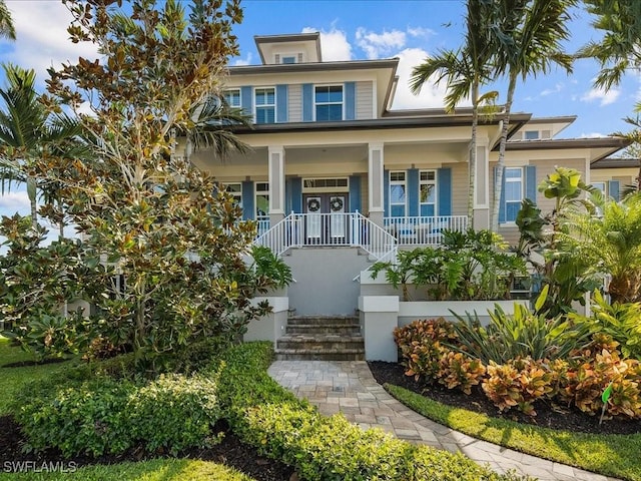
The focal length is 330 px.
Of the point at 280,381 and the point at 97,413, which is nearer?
the point at 97,413

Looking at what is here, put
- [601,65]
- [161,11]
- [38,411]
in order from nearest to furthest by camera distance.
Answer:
[38,411] → [161,11] → [601,65]

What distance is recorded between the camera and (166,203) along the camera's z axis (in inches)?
184

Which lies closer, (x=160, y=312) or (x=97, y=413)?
(x=97, y=413)

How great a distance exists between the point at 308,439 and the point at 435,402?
242cm

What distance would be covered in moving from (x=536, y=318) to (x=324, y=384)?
356 centimetres

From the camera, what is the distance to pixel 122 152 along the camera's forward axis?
16.2ft

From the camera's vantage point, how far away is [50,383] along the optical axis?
164 inches

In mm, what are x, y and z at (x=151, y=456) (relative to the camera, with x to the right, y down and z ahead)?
(-1733, 2216, 3420)

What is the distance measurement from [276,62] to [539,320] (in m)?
14.4

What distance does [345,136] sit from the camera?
428 inches

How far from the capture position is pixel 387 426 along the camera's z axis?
396 centimetres

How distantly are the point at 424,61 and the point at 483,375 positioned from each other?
28.8ft

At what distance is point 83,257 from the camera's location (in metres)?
4.26

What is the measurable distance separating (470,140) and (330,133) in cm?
449

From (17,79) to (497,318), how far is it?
1119cm

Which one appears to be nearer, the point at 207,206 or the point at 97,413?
the point at 97,413

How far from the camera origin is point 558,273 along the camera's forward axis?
7.20 meters

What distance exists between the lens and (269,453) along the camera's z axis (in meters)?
3.23

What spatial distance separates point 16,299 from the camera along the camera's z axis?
151 inches

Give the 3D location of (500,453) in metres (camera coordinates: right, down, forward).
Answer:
(1.89, 2.24, 3.50)

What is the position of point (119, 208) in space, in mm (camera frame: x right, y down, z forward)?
(-2669, -419, 4426)

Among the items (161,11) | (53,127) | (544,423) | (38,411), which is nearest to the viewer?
(38,411)
